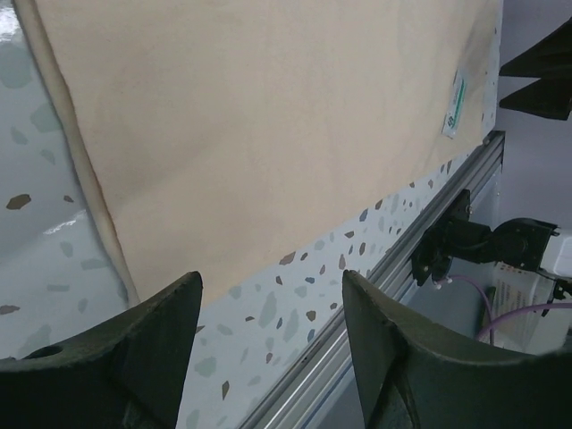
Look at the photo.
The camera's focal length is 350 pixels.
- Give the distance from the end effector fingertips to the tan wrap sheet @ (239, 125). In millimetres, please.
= 133
